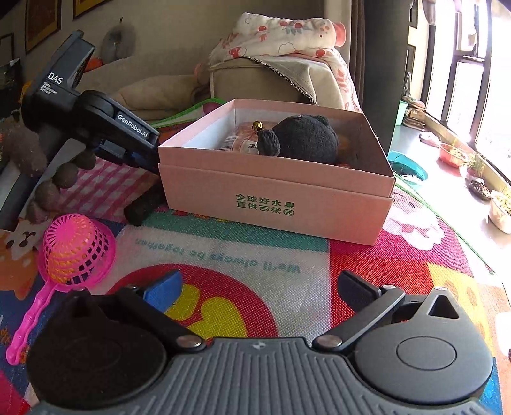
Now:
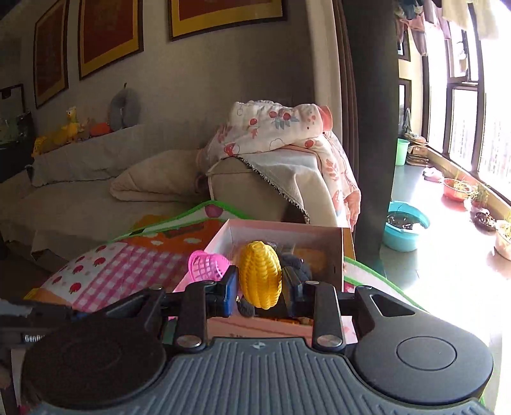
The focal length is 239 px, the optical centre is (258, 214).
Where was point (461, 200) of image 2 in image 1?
[457, 166]
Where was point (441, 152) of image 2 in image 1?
[439, 119]
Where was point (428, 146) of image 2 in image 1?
[425, 112]
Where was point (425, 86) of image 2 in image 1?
[429, 54]
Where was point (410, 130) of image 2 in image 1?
[409, 94]
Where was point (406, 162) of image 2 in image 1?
[402, 123]
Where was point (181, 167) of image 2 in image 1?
[177, 83]
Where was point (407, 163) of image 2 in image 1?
[404, 124]
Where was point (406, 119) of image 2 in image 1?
[406, 82]
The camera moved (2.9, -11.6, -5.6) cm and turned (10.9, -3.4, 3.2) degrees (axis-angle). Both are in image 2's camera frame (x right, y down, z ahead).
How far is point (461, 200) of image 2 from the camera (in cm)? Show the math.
Same point in image 1: (457, 166)
Lens distortion: too large to triangulate
Depth by eye: about 162.1 cm
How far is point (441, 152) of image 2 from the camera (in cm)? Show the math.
Same point in image 1: (439, 119)
Lens distortion: too large to triangulate
Depth by eye: about 245.3 cm
